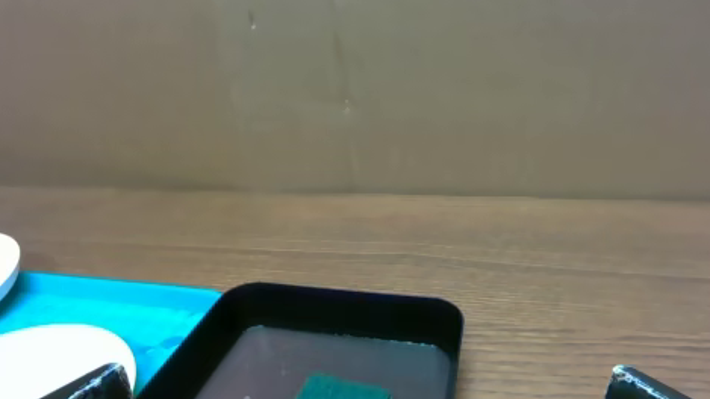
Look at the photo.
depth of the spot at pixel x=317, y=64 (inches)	23.4
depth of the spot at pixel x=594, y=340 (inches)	14.3
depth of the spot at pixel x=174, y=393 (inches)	12.8
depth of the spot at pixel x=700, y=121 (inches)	20.3
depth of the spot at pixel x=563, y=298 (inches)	16.3
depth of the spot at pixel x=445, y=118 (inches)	23.0
